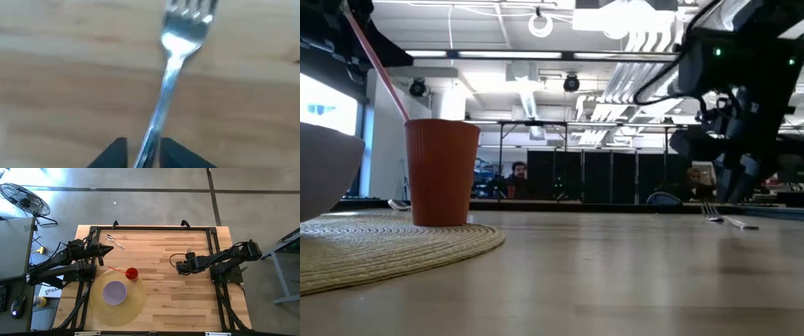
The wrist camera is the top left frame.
- where's the fork at [180, 38] from the tool tip, lateral vertical and depth
- Right by 2.2 centimeters, then up by 4.1 centimeters, then forward by 5.2 centimeters
